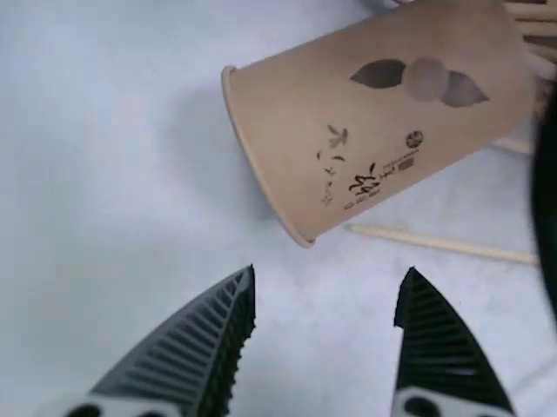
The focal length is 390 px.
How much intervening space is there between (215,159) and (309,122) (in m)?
0.090

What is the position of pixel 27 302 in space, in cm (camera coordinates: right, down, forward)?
(-15.6, 5.8, 24.5)

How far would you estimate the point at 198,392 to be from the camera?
3.21 inches

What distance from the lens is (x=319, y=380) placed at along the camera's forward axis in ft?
0.747

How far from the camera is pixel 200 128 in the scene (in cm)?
19.5

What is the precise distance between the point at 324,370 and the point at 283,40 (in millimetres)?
177

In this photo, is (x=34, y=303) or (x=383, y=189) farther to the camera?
(x=34, y=303)

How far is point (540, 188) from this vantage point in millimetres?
180

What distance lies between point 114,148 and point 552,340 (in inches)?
9.72

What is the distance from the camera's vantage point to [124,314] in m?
0.235

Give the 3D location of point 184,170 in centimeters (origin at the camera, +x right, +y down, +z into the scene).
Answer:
(-4.8, -2.0, 20.3)

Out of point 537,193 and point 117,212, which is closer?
point 537,193

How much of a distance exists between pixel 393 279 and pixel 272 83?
0.126 meters

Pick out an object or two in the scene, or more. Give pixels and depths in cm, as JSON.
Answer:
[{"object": "tipped paper cup", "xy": [374, 130], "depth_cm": 12.0}]

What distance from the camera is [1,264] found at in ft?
0.784

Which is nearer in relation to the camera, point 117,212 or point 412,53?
point 412,53

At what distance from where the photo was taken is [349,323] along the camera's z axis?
214 mm

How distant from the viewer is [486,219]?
187 mm
